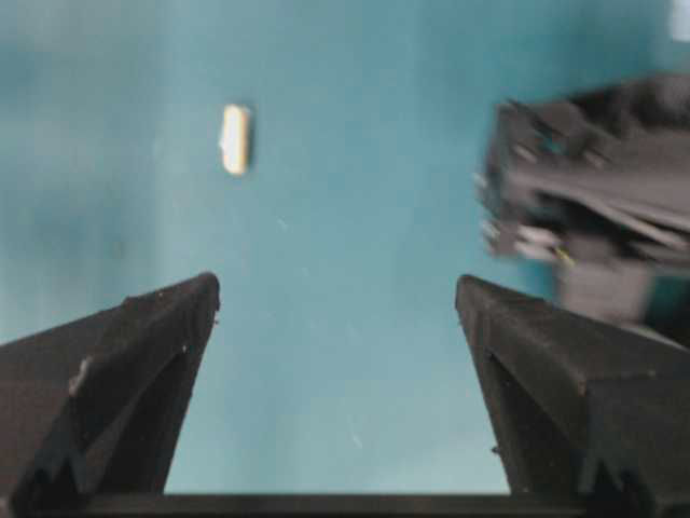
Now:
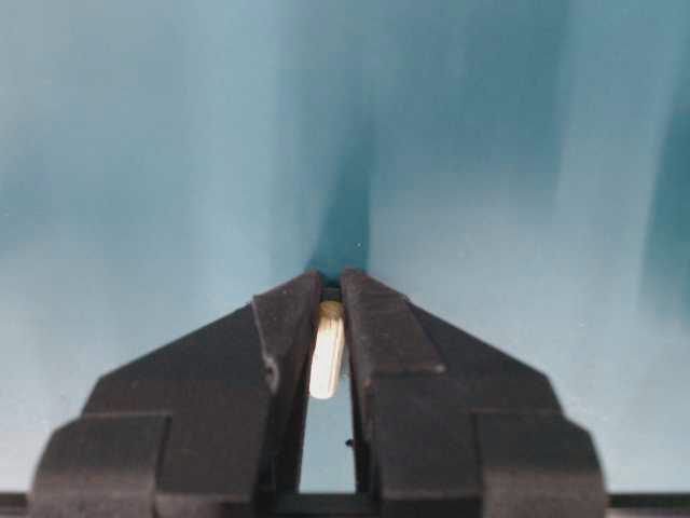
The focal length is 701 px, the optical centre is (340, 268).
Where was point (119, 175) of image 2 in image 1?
[121, 25]
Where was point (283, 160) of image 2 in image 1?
[219, 21]
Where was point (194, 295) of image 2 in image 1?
[159, 107]
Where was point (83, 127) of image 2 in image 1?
out of view
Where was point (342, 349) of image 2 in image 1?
[248, 142]
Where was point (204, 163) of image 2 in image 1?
[173, 20]
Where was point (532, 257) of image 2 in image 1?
[366, 92]
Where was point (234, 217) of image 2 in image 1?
[188, 56]
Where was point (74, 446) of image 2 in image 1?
on the gripper
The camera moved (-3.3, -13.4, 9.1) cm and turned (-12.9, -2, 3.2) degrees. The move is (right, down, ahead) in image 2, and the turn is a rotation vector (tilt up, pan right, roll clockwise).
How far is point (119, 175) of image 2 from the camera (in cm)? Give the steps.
Same point in image 1: (121, 25)
Lens distortion: small
Corrected for the turn = (121, 25) rotated by (12.9, 2, -3.2) degrees = (106, -152)
Parallax in y = -152 - 175 = -327 px
Pixels from centre = -152 - 268 = -420 px
Depth = (focal length * move down - pixels from centre * move ahead) / parallax = (701 * (-13.4) - (-420) * 9.1) / (-327) = (-9393.4 - (-3822)) / (-327) = -5571.4 / (-327) = 17.0 cm
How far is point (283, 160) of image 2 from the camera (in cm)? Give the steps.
Same point in image 1: (219, 21)
Lens distortion: small
Corrected for the turn = (219, 21) rotated by (12.9, 2, -3.2) degrees = (212, -165)
Parallax in y = -165 - 160 = -325 px
Pixels from centre = -165 - 268 = -433 px
Depth = (focal length * move down - pixels from centre * move ahead) / parallax = (701 * (-13.4) - (-433) * 9.1) / (-325) = (-9393.4 - (-3940.3)) / (-325) = -5453.1 / (-325) = 16.8 cm
